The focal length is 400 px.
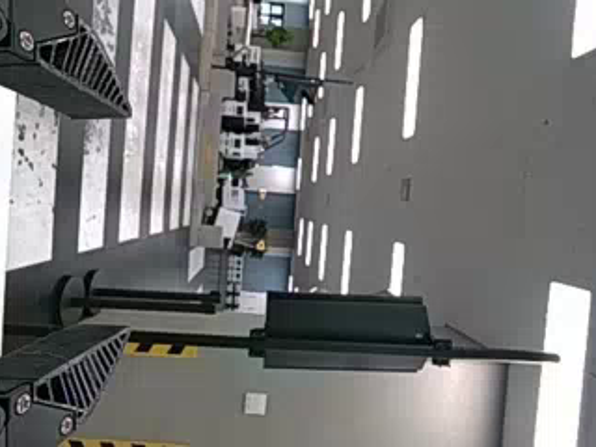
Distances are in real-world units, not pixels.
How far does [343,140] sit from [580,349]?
610.9cm

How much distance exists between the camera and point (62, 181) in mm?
2157

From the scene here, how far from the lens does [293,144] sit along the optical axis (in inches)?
460.71

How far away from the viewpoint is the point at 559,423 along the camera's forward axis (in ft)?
6.837

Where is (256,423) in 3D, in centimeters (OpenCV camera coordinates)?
(-25.5, 120.5, 240.5)

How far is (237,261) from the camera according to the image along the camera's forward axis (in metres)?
11.617

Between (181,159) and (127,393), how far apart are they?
3.702 m

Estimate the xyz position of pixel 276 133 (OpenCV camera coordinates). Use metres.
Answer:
(-0.655, -2.685, 11.952)

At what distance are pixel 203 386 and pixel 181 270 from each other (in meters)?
3.927

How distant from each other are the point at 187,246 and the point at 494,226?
480.5 cm

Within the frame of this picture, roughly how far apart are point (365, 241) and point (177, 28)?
3692 millimetres

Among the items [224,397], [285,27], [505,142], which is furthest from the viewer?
[285,27]

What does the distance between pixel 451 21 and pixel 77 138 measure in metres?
3.349

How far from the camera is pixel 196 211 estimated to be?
272.05 inches

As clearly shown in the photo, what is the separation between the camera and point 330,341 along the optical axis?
5.534 ft

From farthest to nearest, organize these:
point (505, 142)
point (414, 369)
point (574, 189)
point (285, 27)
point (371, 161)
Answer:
1. point (285, 27)
2. point (371, 161)
3. point (505, 142)
4. point (574, 189)
5. point (414, 369)

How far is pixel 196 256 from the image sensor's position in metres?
7.471

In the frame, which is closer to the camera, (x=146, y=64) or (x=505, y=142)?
(x=505, y=142)

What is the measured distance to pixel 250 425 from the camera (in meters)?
2.401

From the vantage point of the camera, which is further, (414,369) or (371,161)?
(371,161)

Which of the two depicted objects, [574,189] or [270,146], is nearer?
[574,189]

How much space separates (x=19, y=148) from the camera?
173.3cm

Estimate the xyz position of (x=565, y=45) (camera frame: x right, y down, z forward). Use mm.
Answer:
(1467, -982, 2295)
